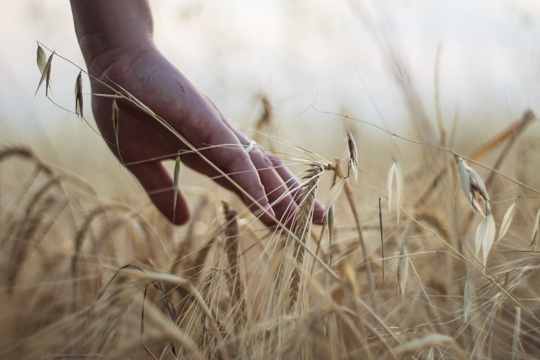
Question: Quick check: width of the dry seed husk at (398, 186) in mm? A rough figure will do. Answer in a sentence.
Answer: The true width of the dry seed husk at (398, 186) is 6 mm.

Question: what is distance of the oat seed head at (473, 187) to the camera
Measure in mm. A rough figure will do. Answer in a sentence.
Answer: The oat seed head at (473, 187) is at a depth of 173 mm.

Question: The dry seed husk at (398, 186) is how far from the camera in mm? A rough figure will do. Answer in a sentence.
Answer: The estimated depth of the dry seed husk at (398, 186) from the camera is 182 mm.

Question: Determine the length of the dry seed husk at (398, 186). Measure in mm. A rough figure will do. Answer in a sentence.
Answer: The length of the dry seed husk at (398, 186) is about 25 mm.

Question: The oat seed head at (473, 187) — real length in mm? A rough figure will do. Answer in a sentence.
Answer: Judging from the image, the oat seed head at (473, 187) is about 26 mm long.

